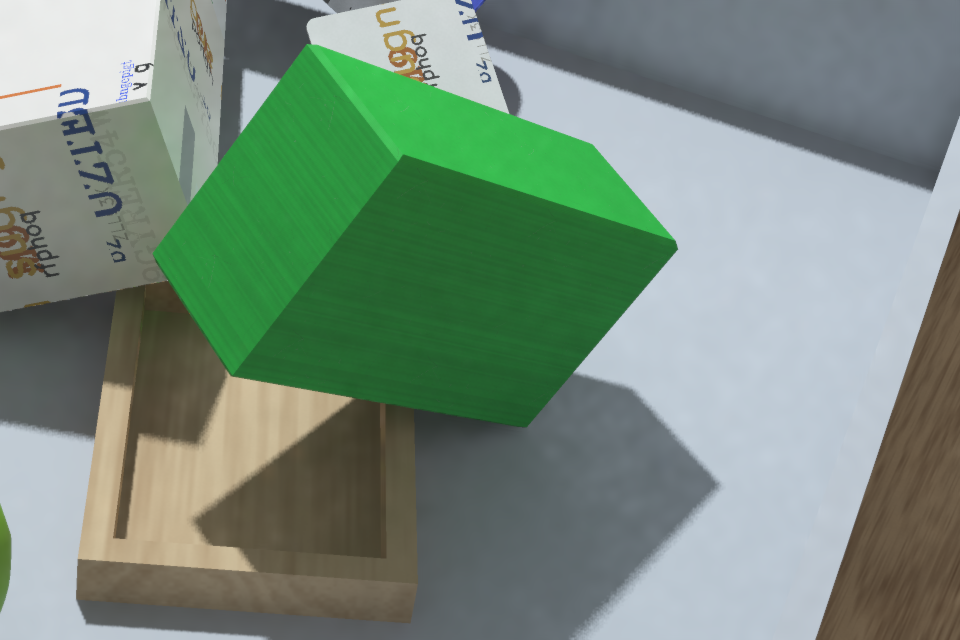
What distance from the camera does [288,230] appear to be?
1.659ft

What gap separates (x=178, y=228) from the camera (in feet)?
1.74

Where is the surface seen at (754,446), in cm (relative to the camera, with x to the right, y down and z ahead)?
(7.8, 3.6, 60.9)

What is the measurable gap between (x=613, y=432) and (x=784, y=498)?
0.168 ft

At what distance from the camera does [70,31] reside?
581 mm

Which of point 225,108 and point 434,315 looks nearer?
point 434,315

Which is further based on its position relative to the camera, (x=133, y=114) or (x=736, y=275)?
(x=736, y=275)

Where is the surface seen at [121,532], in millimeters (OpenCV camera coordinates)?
(-91, 54, 543)

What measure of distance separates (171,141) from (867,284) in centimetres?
23.5

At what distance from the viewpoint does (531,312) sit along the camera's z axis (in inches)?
22.07

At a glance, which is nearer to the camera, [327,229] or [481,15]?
[327,229]

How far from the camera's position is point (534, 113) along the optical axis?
72.4 cm

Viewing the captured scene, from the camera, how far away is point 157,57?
1.863 ft

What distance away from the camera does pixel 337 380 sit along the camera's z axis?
535 mm

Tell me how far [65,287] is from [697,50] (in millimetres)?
256

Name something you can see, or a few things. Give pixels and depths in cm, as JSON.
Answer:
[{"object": "tray", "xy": [241, 484], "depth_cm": 56.3}]

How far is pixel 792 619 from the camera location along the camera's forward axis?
45.8cm

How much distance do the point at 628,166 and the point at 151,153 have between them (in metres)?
0.20
